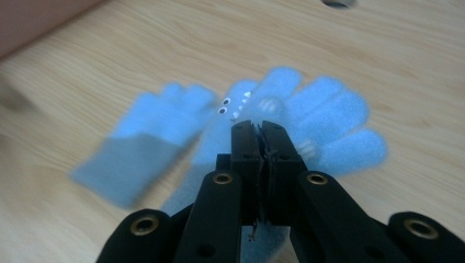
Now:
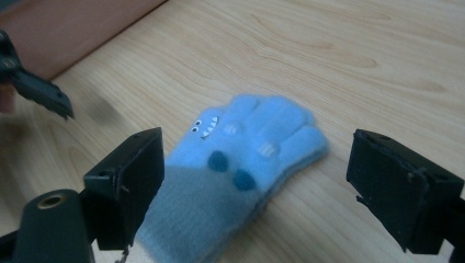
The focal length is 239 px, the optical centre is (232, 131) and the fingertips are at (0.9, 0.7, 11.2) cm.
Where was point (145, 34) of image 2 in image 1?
[77, 36]
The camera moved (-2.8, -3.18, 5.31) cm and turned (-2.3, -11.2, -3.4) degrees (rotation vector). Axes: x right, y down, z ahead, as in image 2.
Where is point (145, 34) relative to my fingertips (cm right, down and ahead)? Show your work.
In image 1: (77, 36)
Lens distortion: small
Corrected for the turn = (77, 36) rotated by (2.3, 11.2, 3.4) degrees = (140, 27)
Parallax in y = 27 − 34 = -7 px, too small to triangulate
Depth ≈ 27.8 cm
Right of the camera = (x − centre x) × depth ÷ focal length = (145 − 232) × 27.8 ÷ 239 = -10.1 cm
Down from the camera = (y − centre y) × depth ÷ focal length = (34 − 131) × 27.8 ÷ 239 = -11.3 cm
From the fingertips = (right, down, depth) − fingertips = (-10.1, -11.3, 27.8) − (0.9, 0.7, 11.2) = (-11.0, -12.0, 16.6) cm
Between the fingers? no
